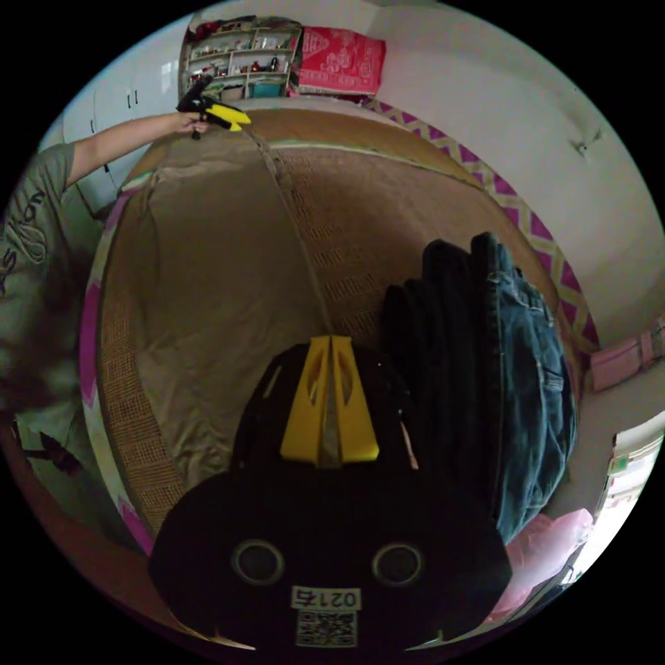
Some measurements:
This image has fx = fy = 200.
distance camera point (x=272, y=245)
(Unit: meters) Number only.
0.284

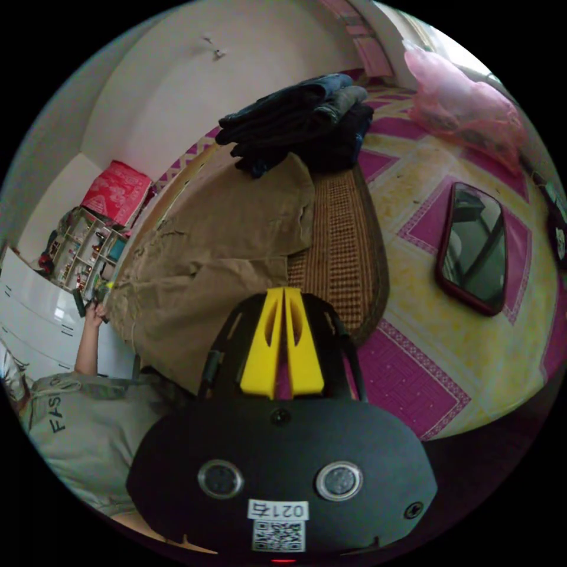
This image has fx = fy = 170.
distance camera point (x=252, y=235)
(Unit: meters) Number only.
0.296

